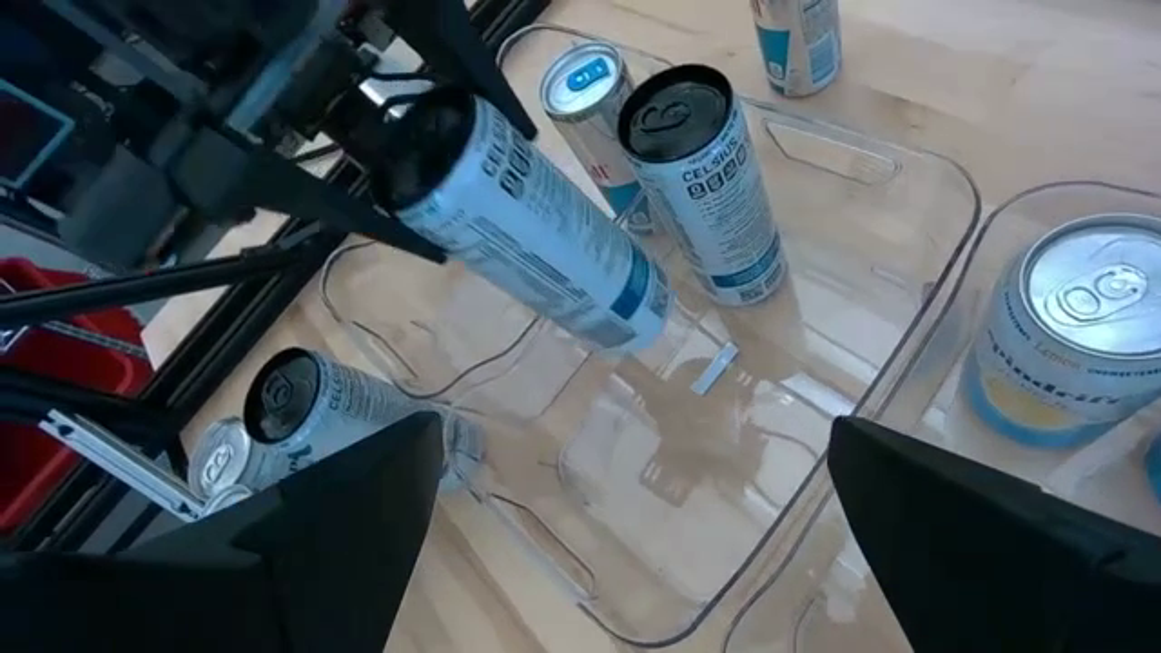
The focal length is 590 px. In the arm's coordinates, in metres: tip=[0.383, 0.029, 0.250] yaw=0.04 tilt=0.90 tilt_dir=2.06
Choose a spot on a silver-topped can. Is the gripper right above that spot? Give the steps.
Silver-topped can: at (1107, 298)
Spot straight below the gripper: (829, 536)
Gap right in the image: about 0.115 m
Gap up in the image: about 0.063 m
Image right, in the arm's axes = (cos(yaw), sin(yaw)) = (cos(0.04), sin(0.04)) = (0.999, 0.040)
Image up, in the arm's axes = (-sin(yaw), cos(yaw)) = (-0.040, 0.999)
Move = gap right * image right + gap up * image up = 0.115 * (0.999, 0.040) + 0.063 * (-0.040, 0.999) = (0.112, 0.068) m
Target = tip + move = (0.383, 0.029) + (0.112, 0.068) = (0.495, 0.097) m
Length of the move = sqrt(0.112^2 + 0.068^2) = 0.131 m
Lined up (within 0.02 m)? 0.131 >= 0.02, so no
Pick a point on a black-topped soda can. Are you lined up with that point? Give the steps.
Black-topped soda can: at (545, 229)
Spot straight below the gripper: (829, 536)
Gap right in the image: about -0.061 m
Gap up in the image: about 0.099 m
Image right, in the arm's axes = (cos(yaw), sin(yaw)) = (cos(0.04), sin(0.04)) = (0.999, 0.040)
Image up, in the arm's axes = (-sin(yaw), cos(yaw)) = (-0.040, 0.999)
Move = gap right * image right + gap up * image up = -0.061 * (0.999, 0.040) + 0.099 * (-0.040, 0.999) = (-0.065, 0.096) m
Target = tip + move = (0.383, 0.029) + (-0.065, 0.096) = (0.318, 0.125) m
Length of the move = sqrt((-0.065)^2 + 0.096^2) = 0.116 m
Lined up (within 0.02 m)? 0.116 >= 0.02, so no
